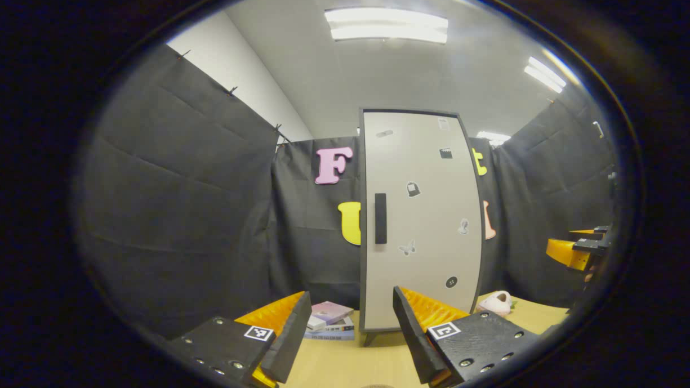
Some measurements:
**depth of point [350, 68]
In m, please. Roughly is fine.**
1.79 m.

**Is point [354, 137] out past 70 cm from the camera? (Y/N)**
Y.

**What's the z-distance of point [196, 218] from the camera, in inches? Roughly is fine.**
26 in.

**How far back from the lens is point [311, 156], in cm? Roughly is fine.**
147 cm.

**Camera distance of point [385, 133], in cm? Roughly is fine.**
60 cm.

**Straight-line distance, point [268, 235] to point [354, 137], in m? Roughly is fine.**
1.13 m.

